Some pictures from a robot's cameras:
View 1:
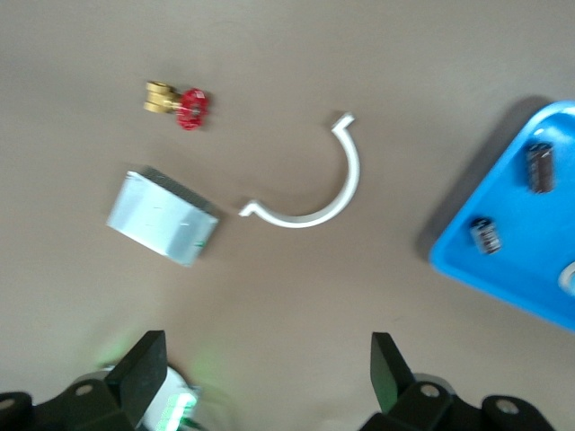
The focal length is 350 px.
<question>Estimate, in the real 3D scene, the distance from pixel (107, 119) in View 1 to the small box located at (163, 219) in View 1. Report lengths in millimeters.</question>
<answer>154 mm.</answer>
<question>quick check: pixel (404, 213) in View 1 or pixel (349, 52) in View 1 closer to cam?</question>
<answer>Pixel (349, 52) in View 1.</answer>
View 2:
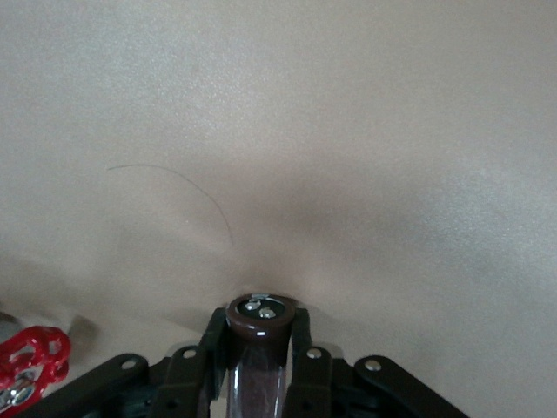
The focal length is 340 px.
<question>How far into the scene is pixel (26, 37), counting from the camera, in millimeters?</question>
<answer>141 mm.</answer>
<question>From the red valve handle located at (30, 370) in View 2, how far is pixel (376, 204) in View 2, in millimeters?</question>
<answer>163 mm.</answer>
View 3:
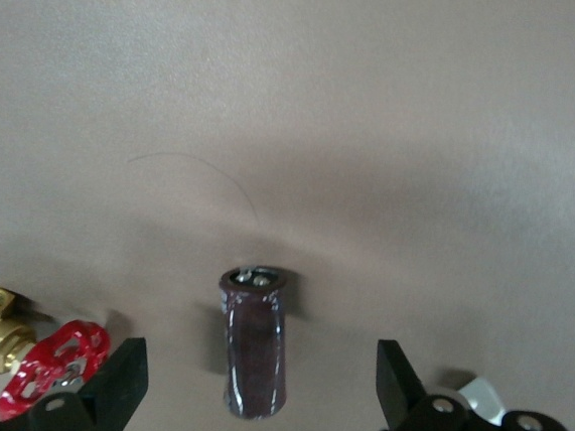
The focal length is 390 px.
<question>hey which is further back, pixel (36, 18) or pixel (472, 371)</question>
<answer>Pixel (472, 371).</answer>
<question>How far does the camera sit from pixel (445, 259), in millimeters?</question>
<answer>179 mm.</answer>
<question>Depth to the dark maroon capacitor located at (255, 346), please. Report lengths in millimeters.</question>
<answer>163 mm.</answer>
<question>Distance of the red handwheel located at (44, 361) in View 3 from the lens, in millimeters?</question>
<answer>155 mm.</answer>
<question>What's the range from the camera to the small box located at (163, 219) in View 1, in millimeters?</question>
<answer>486 mm.</answer>
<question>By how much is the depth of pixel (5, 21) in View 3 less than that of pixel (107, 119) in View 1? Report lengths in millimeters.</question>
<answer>305 mm.</answer>
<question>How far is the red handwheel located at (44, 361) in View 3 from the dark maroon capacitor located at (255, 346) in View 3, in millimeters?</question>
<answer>85 mm.</answer>
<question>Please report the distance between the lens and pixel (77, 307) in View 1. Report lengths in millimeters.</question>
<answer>619 mm.</answer>
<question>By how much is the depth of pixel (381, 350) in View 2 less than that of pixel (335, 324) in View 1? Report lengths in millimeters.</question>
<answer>433 mm.</answer>
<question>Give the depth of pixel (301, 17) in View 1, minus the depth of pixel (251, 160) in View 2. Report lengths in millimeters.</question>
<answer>254 mm.</answer>
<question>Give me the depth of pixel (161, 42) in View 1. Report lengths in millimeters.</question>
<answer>423 mm.</answer>
